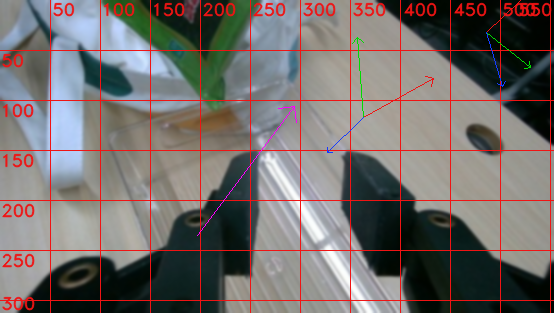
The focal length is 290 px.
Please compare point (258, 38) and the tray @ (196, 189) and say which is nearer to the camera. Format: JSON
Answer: {"estimate": "point (258, 38)"}
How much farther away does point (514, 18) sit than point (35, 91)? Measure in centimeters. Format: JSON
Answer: {"estimate_cm": 132.3}
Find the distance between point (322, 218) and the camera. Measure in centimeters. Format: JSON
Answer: {"estimate_cm": 27.4}
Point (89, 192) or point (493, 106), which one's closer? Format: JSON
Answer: {"estimate": "point (89, 192)"}
